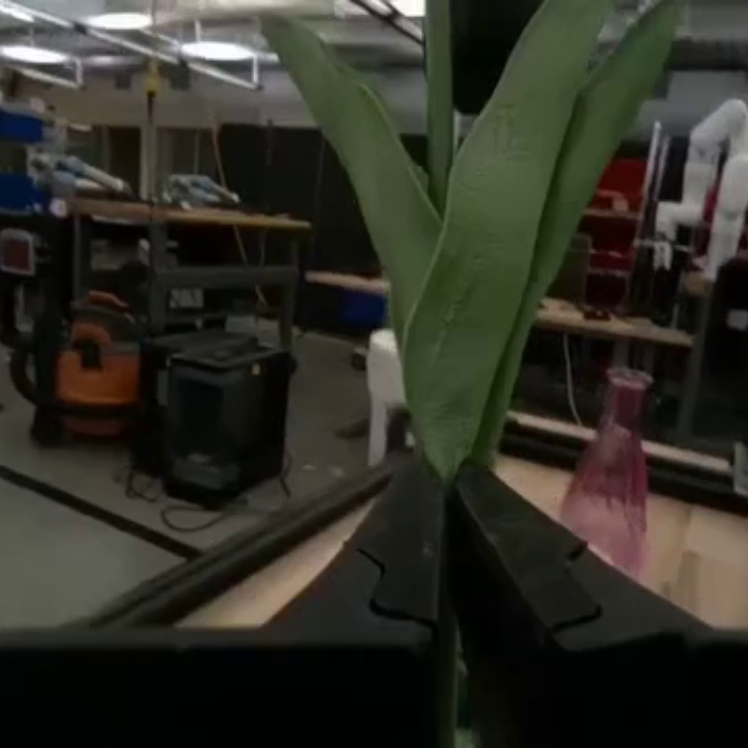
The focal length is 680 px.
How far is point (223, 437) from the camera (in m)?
2.369
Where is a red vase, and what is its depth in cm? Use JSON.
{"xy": [603, 510], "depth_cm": 50.8}
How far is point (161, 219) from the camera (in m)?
3.295
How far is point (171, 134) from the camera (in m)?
5.076
